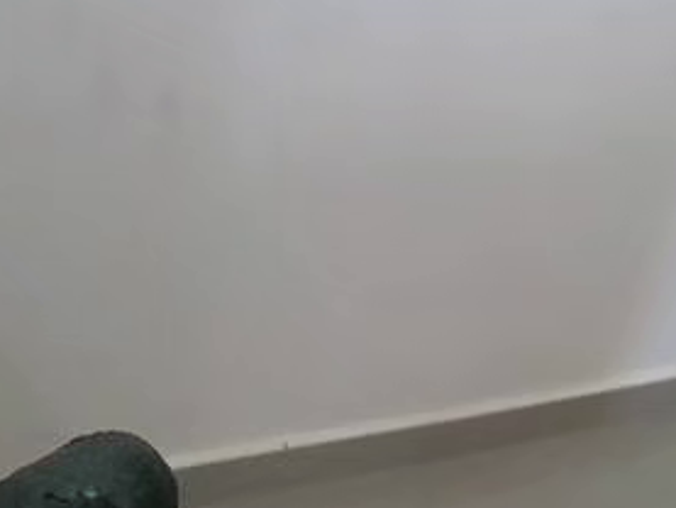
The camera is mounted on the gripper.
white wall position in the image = (x=269, y=81)
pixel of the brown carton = can't see any brown carton
